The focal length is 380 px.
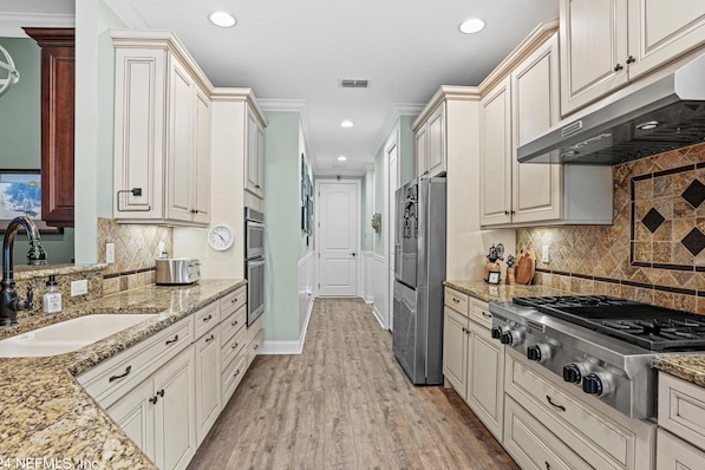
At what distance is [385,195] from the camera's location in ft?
16.7

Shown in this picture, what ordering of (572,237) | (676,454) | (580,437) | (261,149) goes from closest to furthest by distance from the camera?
(676,454), (580,437), (572,237), (261,149)

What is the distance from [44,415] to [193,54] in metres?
3.05

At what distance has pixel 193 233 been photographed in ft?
10.6

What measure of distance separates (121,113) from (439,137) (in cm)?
239

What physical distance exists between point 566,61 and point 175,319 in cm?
228

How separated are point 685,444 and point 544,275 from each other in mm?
1782

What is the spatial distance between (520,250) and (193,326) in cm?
248

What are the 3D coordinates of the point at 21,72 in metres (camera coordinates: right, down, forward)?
(-2.25, -1.10, 2.54)

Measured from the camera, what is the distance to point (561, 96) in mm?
1988

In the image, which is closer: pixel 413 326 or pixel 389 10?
pixel 389 10

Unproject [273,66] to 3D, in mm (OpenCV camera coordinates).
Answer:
(-674, -1431, 3221)

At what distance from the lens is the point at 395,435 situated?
7.79ft

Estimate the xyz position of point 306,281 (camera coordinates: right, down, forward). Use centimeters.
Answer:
(-60, 61, 496)

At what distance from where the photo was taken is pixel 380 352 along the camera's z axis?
4.05 meters

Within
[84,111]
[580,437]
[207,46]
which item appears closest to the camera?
[580,437]

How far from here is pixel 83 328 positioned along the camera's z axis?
1.69 meters

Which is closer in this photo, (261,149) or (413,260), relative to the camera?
(413,260)

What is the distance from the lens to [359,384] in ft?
10.4

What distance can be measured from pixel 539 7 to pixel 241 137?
2.37 metres

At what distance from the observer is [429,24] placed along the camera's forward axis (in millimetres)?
2597

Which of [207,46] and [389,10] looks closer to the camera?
[389,10]

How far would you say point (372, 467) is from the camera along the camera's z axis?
2045 millimetres
